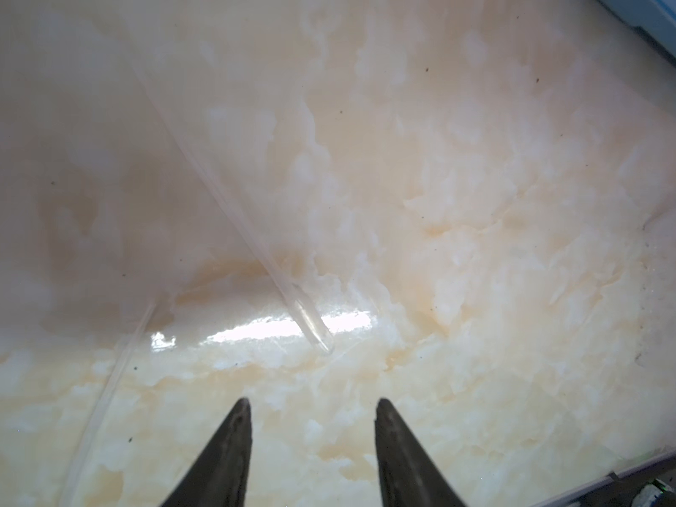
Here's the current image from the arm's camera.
Euclidean the spot at pixel (121, 433)–the spot at pixel (71, 344) (cm): 4
distance camera to the spot at pixel (20, 395) (cm): 10
the spot at pixel (339, 318) camera depth (cm): 15
depth at the spot at pixel (198, 399) (cm): 13
estimated depth of the spot at pixel (71, 344) (cm): 10
which farther the spot at pixel (121, 433) vs the spot at pixel (29, 121): spot at pixel (121, 433)
the spot at pixel (426, 117) depth (cm): 15
distance between the spot at pixel (198, 399) and the spot at pixel (426, 117) (cm): 17
